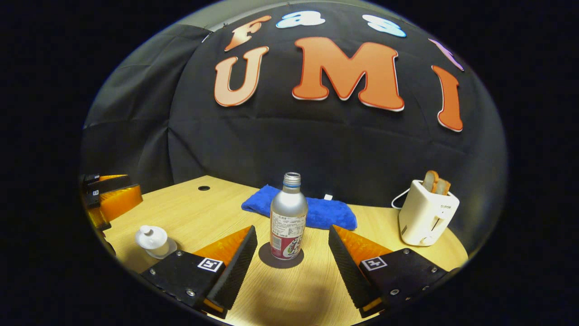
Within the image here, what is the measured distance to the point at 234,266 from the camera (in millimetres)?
70

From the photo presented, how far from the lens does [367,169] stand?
16.98 inches

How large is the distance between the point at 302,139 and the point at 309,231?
0.319 m

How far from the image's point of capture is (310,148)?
18.57 inches

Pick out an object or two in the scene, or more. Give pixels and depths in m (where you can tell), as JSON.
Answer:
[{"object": "white toaster", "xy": [425, 218]}, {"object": "dark round coaster", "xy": [282, 264], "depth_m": 0.225}, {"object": "silver water bottle", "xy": [288, 221]}]

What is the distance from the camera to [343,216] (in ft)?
1.231

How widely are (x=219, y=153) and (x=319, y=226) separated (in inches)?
21.15

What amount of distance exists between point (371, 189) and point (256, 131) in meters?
0.476

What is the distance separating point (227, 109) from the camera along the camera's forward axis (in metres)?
0.521

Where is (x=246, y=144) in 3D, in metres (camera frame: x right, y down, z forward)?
(-0.175, -0.098, 0.542)

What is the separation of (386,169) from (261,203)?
41.9 centimetres

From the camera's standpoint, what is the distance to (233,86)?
0.491 m

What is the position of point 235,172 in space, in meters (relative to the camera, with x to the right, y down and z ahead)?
(-0.249, 0.029, 0.613)

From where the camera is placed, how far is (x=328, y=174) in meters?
0.484

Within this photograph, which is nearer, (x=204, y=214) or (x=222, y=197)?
(x=204, y=214)

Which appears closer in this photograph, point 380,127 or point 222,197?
point 380,127

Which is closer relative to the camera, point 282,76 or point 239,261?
point 239,261

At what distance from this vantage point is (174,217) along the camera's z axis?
0.315m
